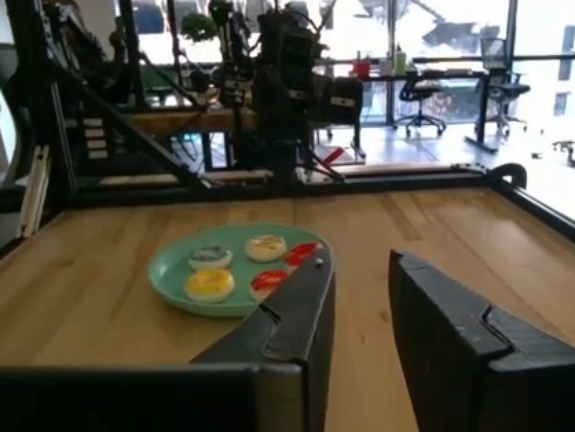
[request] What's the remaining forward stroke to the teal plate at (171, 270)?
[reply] about 13.5 in
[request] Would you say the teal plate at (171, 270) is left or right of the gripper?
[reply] left
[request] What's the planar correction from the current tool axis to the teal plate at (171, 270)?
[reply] left 7.2 in, down 7.7 in
